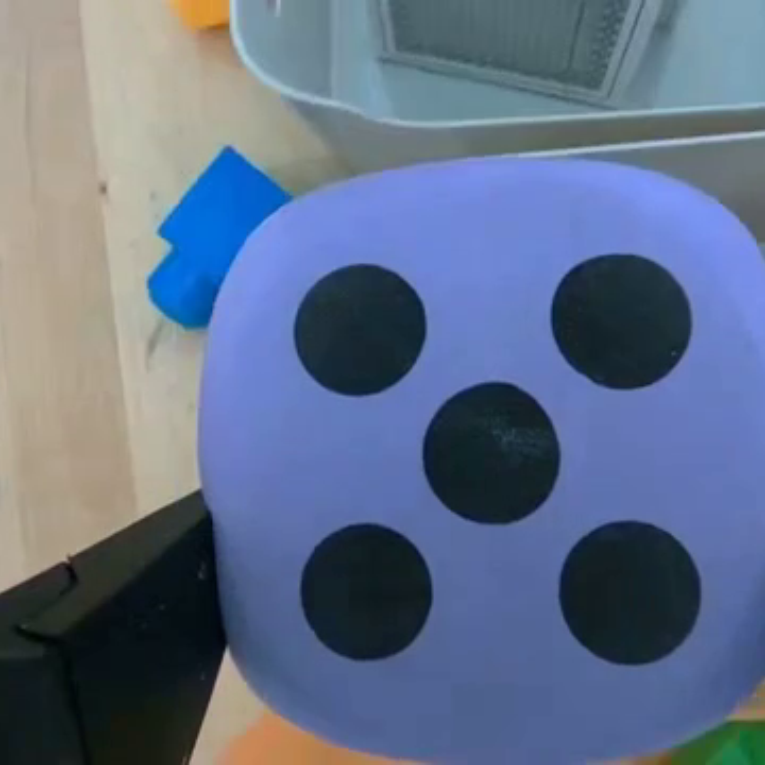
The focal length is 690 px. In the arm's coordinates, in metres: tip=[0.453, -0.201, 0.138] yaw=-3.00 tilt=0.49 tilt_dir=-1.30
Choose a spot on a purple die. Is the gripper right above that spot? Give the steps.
Purple die: at (504, 453)
Where the gripper would land: (485, 503)
Offset right in the image ≈ 0.002 m
Offset up in the image ≈ 0.007 m
Image right, in the arm's axes = (cos(yaw), sin(yaw)) = (cos(-3.00), sin(-3.00)) = (-0.990, -0.141)
Image up, in the arm's axes = (-sin(yaw), cos(yaw)) = (0.141, -0.990)
Move = offset right × image right + offset up × image up = 0.002 × (-0.990, -0.141) + 0.007 × (0.141, -0.990) = (-0.001, -0.007) m
Target = tip + move = (0.453, -0.201) + (-0.001, -0.007) = (0.452, -0.208) m
Length of the move = √((-0.001)² + (-0.007)²) = 0.007 m
Lined up (within 0.02 m)? 0.007 < 0.02, so yes
